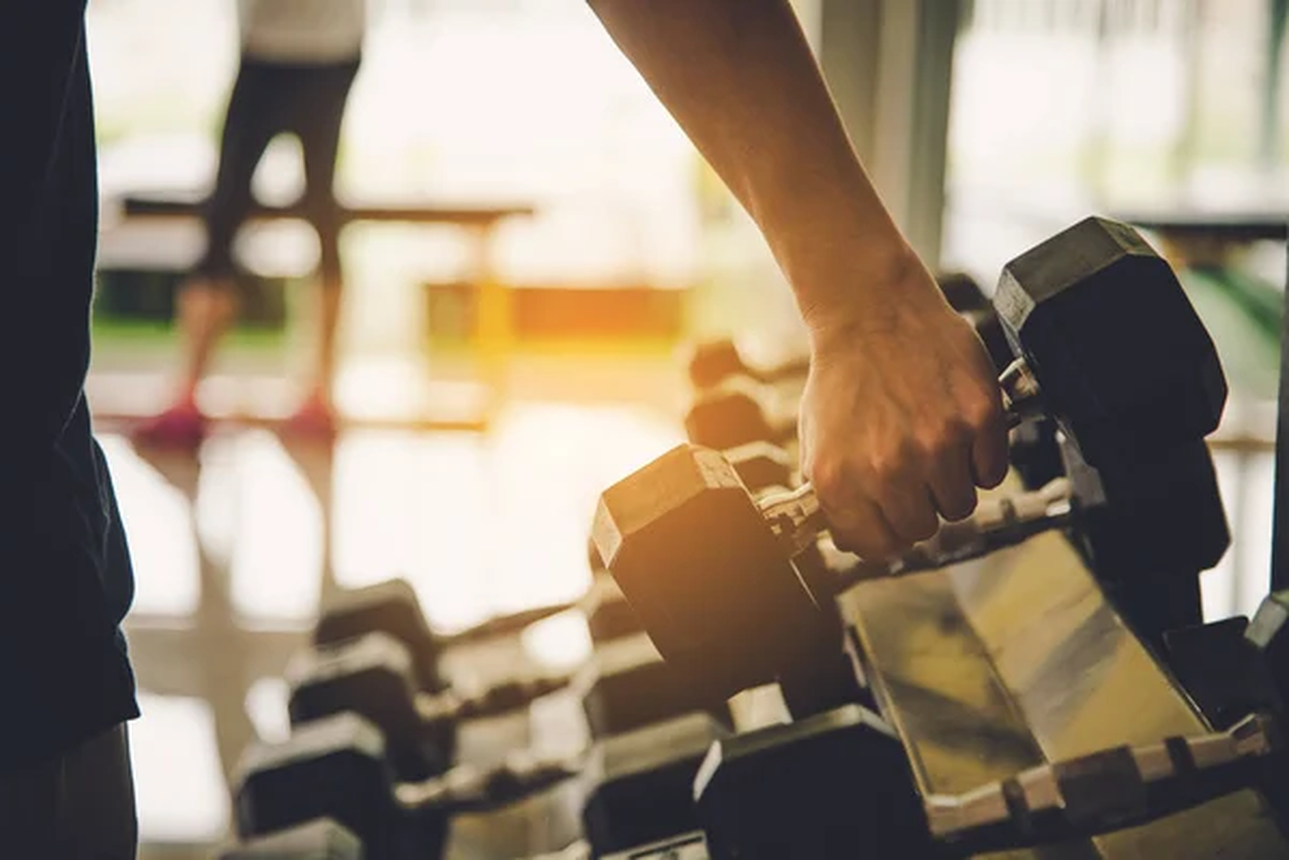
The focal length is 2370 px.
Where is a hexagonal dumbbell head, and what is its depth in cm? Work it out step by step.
Pixel: (705, 570)
Endpoints: (636, 471), (776, 676)
Size in the image = √((776 - 636)² + (676 - 471)²) = 248 px
Physical size ≈ 12.1 cm
Distance = focal length × physical size / size in the image = 2370 × 12.1 / 248 = 115.6 cm
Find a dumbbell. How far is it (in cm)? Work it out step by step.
Pixel: (1060, 370)
Endpoints: (634, 607), (1189, 302)
Size in the image = √((1189 - 634)² + (607 - 302)²) = 633 px
Physical size ≈ 30.8 cm
Distance = focal length × physical size / size in the image = 2370 × 30.8 / 633 = 115.3 cm
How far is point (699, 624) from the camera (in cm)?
116.2
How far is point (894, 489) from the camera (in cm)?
110.9
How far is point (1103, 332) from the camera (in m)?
1.12
